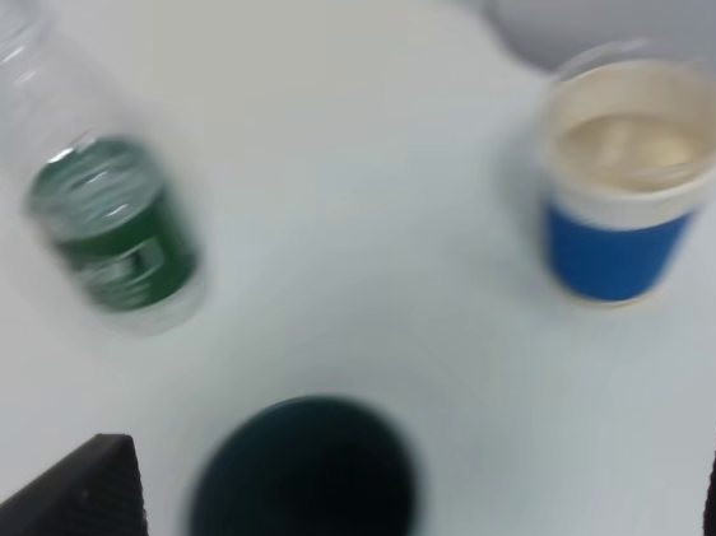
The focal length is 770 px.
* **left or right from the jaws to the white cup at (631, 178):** right
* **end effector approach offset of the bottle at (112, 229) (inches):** 8.9
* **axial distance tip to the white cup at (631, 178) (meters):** 0.207
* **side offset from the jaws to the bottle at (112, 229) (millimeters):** 123 to the left
